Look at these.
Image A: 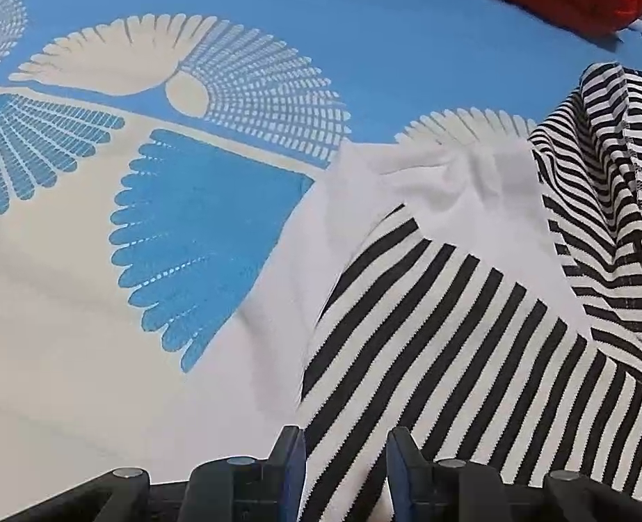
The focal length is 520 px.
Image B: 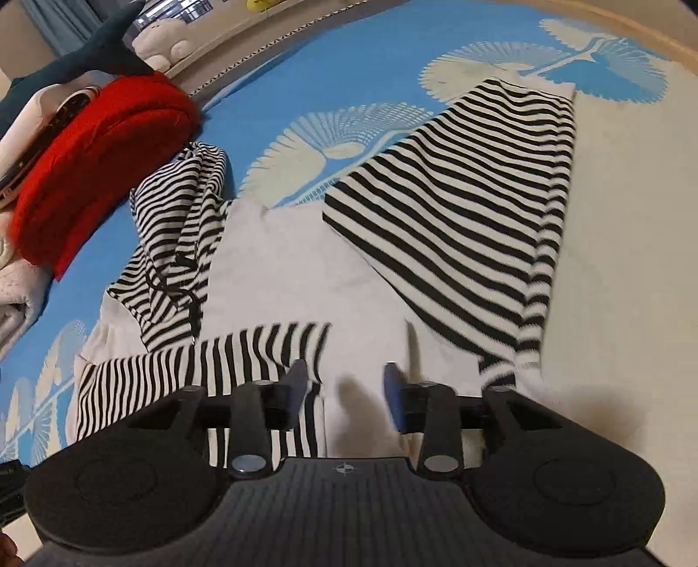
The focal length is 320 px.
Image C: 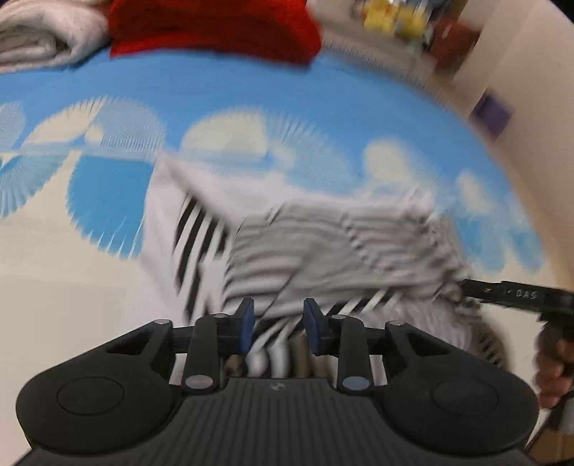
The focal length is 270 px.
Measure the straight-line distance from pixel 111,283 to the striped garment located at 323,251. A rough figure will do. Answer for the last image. About 8 inches.
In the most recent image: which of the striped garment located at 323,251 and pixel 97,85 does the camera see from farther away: Pixel 97,85 sits farther back.
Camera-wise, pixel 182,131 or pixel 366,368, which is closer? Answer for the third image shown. Pixel 366,368 is nearer the lens.
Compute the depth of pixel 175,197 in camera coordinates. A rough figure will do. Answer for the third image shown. The camera is 10 inches from pixel 175,197.
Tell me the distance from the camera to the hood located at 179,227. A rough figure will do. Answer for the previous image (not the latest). Roughly 15 inches.
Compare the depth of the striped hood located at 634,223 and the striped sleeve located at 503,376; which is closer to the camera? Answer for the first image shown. The striped sleeve is the nearer one.
